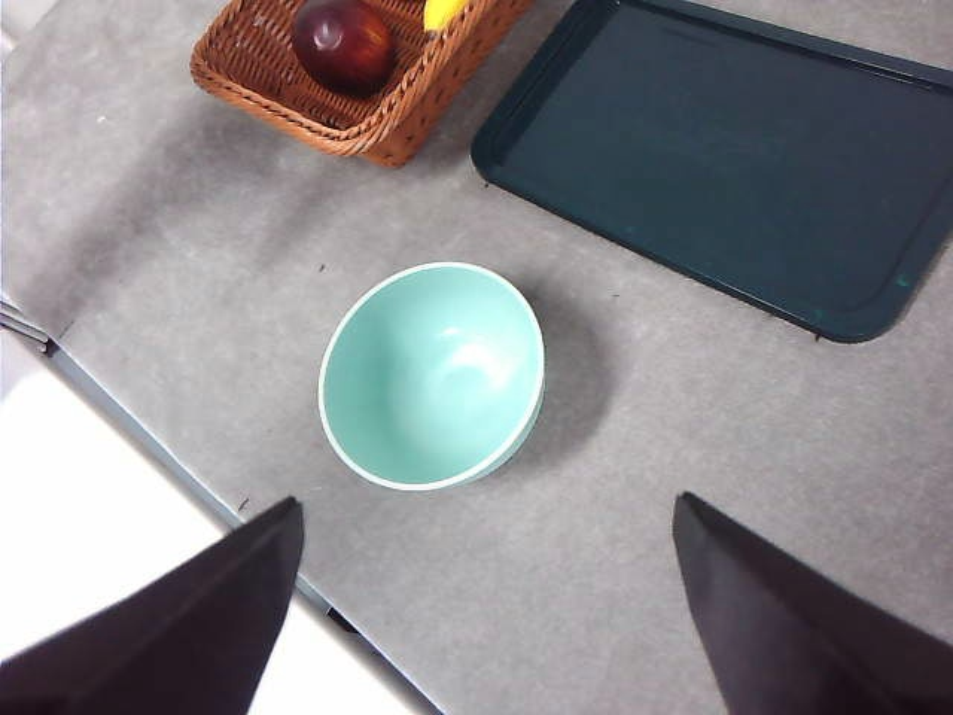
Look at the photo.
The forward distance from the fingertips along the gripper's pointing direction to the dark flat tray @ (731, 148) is 29.6 cm.
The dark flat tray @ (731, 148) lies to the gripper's right.
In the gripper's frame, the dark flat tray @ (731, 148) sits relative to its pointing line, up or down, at 4.3 cm up.
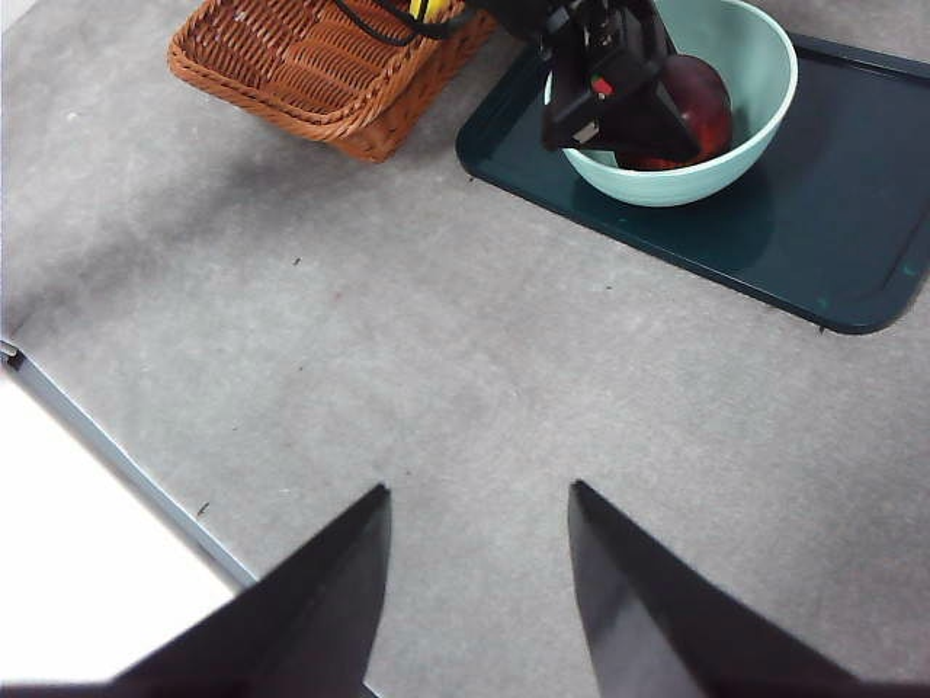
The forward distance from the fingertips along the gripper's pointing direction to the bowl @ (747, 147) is 20.3 cm.
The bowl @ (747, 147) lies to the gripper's right.
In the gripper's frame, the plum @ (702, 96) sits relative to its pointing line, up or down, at 7.0 cm up.
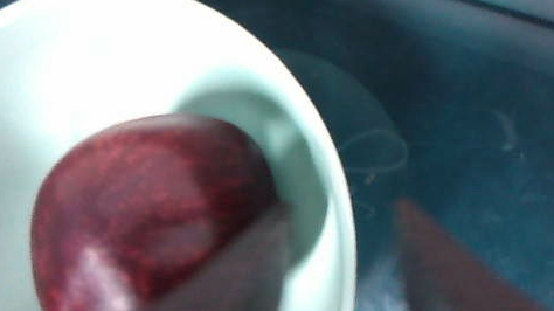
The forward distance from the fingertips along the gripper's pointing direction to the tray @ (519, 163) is 2.9 cm.
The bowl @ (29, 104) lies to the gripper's left.
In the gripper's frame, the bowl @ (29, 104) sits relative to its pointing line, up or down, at 1.7 cm up.
